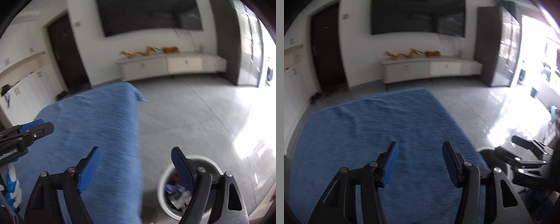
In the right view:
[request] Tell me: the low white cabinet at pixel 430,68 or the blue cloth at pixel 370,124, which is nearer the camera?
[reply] The blue cloth is closest.
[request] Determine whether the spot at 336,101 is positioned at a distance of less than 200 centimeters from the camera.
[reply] yep
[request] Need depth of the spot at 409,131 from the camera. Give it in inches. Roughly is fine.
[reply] Approximately 11 inches.
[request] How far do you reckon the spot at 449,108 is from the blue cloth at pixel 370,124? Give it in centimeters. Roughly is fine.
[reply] It comes to 96 centimeters.
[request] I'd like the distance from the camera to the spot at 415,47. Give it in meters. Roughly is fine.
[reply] About 1.35 meters from the camera.
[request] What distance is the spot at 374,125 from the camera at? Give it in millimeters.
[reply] 279 millimeters or so.
